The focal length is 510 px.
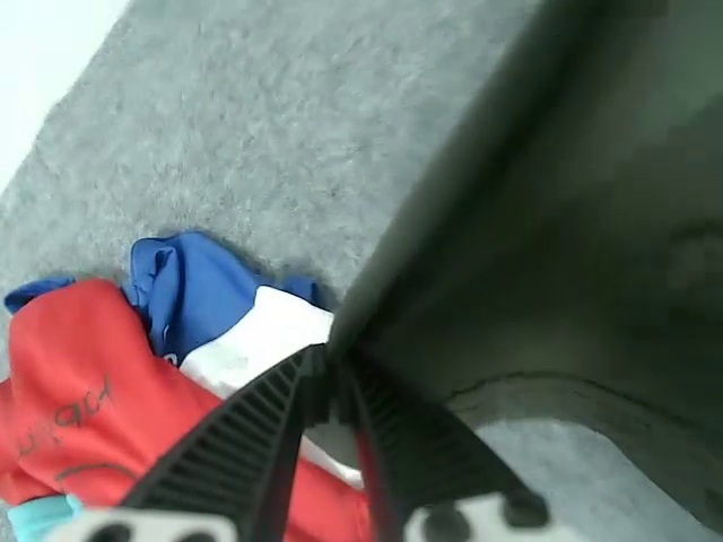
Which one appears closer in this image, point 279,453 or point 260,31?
point 279,453

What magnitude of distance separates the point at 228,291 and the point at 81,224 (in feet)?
0.480

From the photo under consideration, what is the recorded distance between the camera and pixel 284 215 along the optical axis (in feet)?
0.936

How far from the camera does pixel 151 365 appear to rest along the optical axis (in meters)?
0.257

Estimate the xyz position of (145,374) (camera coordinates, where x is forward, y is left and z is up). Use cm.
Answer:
(25.5, 10.7, -5.1)

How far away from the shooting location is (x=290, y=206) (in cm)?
28.4

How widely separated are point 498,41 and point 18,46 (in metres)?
0.316

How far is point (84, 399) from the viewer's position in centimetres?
27.3

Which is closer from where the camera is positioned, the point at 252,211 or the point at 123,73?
the point at 252,211

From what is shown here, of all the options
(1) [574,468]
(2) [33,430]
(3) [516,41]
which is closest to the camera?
(1) [574,468]

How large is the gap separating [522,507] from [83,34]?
16.59 inches

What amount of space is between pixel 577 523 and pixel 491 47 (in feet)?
0.705

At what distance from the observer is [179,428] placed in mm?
242

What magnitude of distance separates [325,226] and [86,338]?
147 mm

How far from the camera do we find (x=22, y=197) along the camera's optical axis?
385 millimetres

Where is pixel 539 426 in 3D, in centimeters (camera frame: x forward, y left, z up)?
(21.7, -7.6, -6.6)

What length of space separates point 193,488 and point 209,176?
0.253 meters

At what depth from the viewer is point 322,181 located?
10.90 inches

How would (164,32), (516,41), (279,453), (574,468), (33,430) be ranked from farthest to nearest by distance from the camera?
1. (164,32)
2. (33,430)
3. (516,41)
4. (574,468)
5. (279,453)

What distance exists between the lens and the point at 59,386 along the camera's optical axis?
282 millimetres

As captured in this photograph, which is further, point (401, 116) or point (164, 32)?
point (164, 32)

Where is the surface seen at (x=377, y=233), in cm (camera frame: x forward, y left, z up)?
(26.0, -0.9, 2.0)

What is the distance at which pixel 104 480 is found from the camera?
0.268 m
